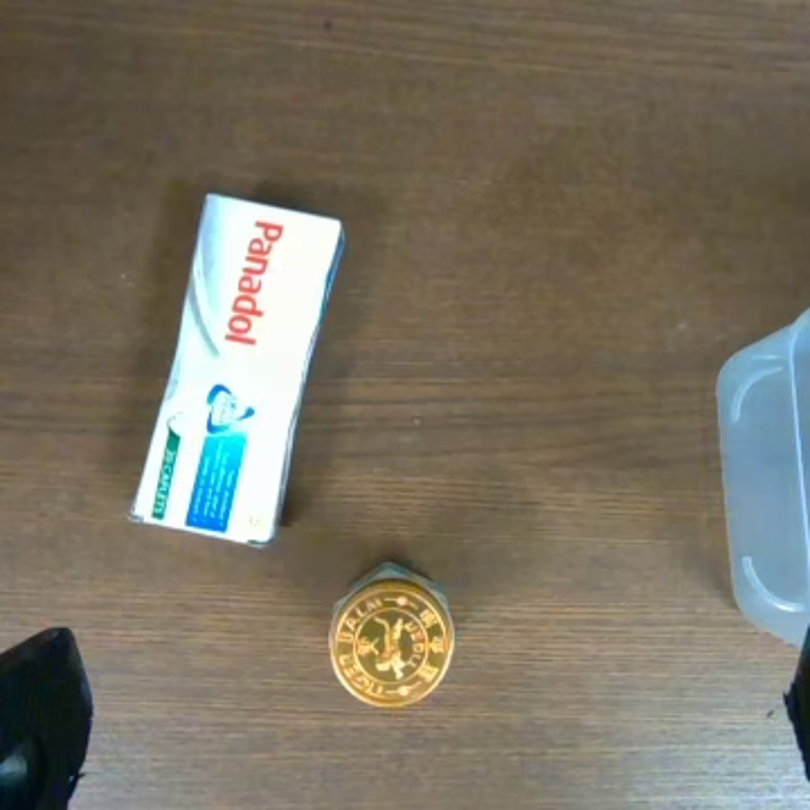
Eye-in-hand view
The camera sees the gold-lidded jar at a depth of 9.0 inches.
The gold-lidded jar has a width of 1.7 inches.
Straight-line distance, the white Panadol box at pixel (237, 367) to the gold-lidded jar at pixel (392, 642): 4.3 inches.
